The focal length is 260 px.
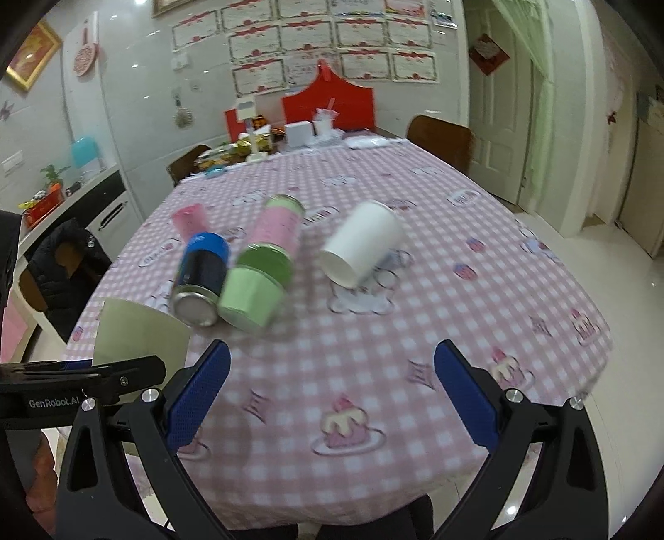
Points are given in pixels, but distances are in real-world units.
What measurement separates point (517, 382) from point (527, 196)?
2.344m

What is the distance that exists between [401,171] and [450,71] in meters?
1.153

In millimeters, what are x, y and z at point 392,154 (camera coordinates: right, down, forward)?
(180, -340, 688)

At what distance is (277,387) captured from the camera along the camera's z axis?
0.207m

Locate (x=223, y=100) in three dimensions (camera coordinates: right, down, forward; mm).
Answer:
(-563, -880, 1031)

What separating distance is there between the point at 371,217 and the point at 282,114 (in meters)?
1.182

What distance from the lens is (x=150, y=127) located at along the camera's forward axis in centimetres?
101.2

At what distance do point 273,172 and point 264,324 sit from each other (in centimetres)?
54.4

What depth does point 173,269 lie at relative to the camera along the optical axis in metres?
0.365

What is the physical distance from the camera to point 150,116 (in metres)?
0.970

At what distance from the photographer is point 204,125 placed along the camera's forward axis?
109.4 centimetres

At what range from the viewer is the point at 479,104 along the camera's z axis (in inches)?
65.51

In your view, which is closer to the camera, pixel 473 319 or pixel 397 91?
pixel 473 319

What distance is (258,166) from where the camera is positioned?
2.422 feet

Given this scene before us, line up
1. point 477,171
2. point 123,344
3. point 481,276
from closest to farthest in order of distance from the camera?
point 123,344 → point 481,276 → point 477,171

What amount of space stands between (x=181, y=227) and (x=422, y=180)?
49.3cm

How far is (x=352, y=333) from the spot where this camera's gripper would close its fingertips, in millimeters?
120

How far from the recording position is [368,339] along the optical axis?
0.238 meters

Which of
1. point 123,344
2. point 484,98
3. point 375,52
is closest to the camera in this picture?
point 123,344

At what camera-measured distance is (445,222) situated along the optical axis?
0.380m

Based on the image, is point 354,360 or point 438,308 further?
point 438,308

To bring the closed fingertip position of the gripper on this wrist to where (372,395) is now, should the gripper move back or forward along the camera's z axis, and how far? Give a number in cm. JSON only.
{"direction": "forward", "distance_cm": 6.4}

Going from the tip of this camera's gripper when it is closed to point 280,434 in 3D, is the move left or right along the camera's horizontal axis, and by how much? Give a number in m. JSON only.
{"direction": "left", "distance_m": 0.042}

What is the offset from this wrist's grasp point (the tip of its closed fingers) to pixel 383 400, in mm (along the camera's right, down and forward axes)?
(42, 71, 59)

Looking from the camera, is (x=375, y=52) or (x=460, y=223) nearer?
(x=460, y=223)

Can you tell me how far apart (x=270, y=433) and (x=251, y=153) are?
95.5 cm

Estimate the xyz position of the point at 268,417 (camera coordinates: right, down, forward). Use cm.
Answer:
(-5.3, 12.3, 18.5)
